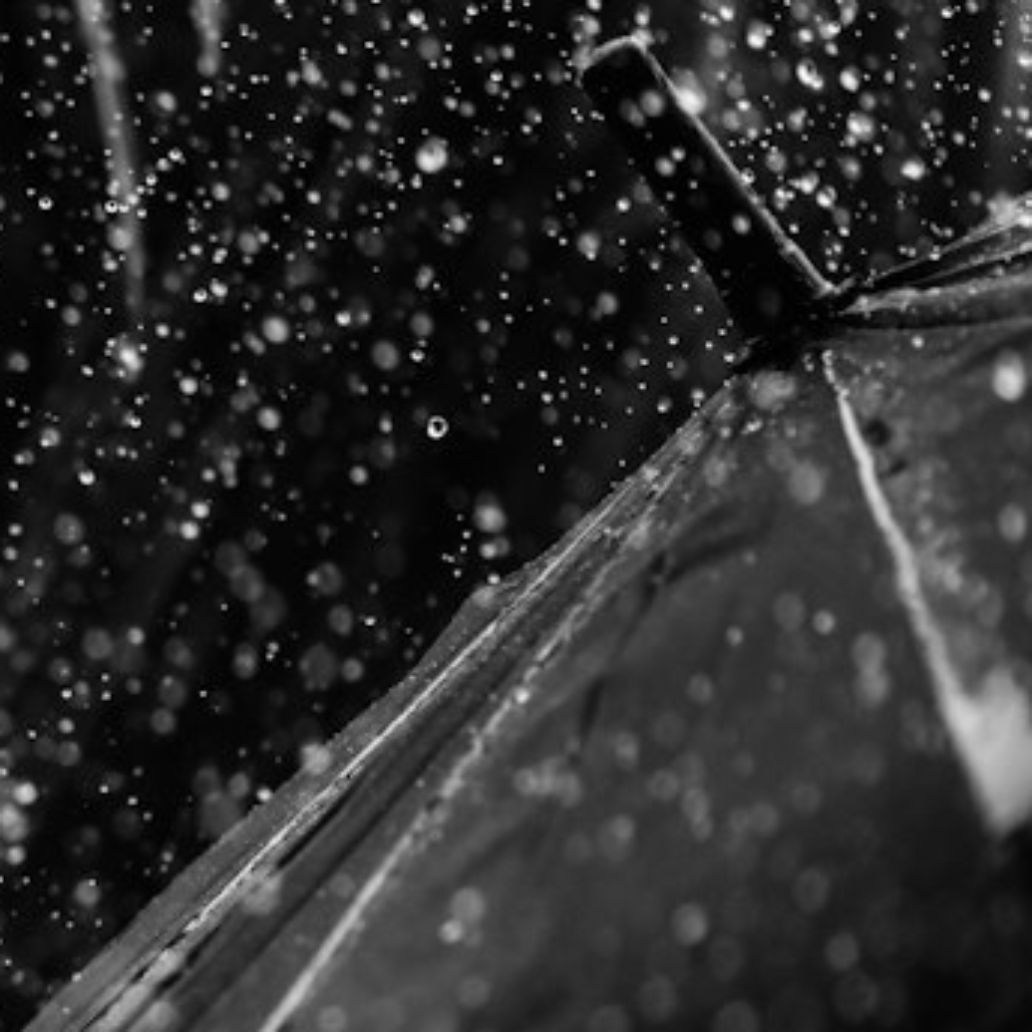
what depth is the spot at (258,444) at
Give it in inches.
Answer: Maybe 49.1in.
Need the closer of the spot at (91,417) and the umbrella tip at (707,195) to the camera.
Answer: The umbrella tip at (707,195), I think.
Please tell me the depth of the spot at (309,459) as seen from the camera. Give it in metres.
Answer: The camera is 1.241m from the spot at (309,459).
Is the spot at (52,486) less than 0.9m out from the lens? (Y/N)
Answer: N.
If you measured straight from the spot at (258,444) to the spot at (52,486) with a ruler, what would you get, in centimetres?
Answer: It comes to 4.7cm.
